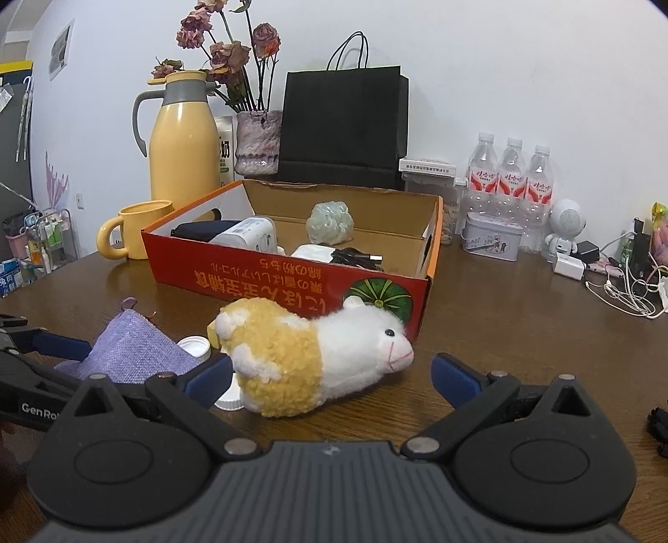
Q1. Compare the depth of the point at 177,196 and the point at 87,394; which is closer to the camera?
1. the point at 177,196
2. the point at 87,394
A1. 2. the point at 87,394

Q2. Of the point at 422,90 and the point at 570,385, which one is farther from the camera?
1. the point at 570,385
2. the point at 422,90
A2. 2. the point at 422,90

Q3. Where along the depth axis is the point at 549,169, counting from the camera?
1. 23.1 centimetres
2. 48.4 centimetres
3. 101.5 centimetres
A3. 2. 48.4 centimetres

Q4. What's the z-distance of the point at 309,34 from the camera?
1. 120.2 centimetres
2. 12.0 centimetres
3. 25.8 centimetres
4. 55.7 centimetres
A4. 4. 55.7 centimetres

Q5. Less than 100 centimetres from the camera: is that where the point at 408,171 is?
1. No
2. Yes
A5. 2. Yes

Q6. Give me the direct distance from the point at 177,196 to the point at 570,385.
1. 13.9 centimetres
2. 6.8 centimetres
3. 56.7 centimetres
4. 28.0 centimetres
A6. 3. 56.7 centimetres

